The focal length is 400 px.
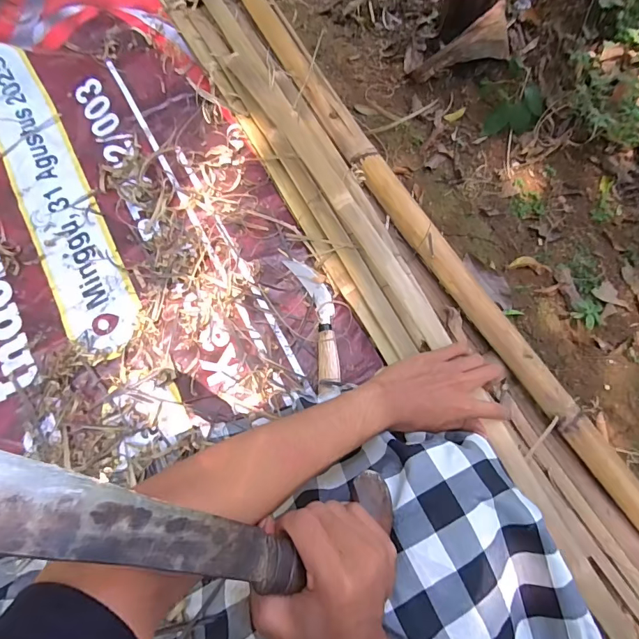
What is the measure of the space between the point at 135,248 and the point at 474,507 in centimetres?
52.1

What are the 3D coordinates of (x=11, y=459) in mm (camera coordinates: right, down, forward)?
(-135, 61, 177)

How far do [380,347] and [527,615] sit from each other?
294 millimetres

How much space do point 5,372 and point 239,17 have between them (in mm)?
667

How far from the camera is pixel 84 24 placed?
69.4 cm

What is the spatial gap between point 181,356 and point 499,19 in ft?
4.01

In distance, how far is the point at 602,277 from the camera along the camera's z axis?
1071 millimetres

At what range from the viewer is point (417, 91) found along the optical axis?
1.23 m

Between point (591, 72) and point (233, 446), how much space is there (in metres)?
1.38

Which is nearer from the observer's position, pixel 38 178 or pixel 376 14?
pixel 38 178

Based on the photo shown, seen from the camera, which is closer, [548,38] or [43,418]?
[43,418]

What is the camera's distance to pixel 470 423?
17.46 inches

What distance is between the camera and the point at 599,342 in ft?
3.31

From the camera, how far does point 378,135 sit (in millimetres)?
1196

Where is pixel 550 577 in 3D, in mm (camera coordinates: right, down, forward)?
(194, 217, 340)

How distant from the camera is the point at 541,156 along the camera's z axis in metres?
1.18

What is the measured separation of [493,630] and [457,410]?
0.18 metres

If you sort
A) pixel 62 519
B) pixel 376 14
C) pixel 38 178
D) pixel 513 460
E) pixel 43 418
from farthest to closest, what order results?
pixel 376 14 → pixel 38 178 → pixel 43 418 → pixel 513 460 → pixel 62 519

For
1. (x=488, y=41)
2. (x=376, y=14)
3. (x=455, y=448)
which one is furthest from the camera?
(x=376, y=14)

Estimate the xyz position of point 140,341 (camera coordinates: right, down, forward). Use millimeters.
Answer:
(-233, 29, 526)

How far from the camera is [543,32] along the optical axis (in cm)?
114.0

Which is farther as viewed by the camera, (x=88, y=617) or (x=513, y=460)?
(x=513, y=460)

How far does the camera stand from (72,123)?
25.42 inches
